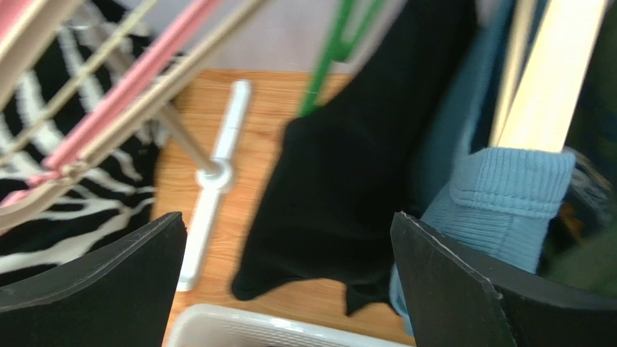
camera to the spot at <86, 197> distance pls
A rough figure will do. Approximately 54 cm.
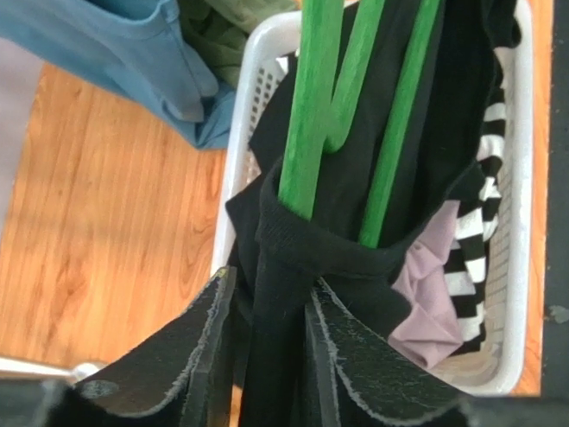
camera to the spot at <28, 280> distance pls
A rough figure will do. Approximately 75 cm.
